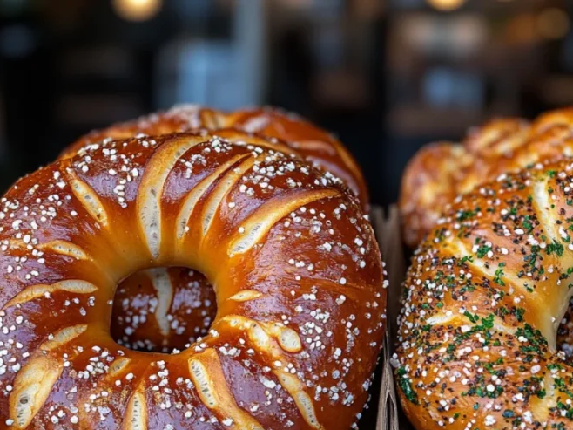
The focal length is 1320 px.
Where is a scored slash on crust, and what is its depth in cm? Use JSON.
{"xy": [157, 187], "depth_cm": 45.3}
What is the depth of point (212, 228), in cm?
45.0
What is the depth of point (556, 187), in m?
0.458
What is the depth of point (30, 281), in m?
0.436
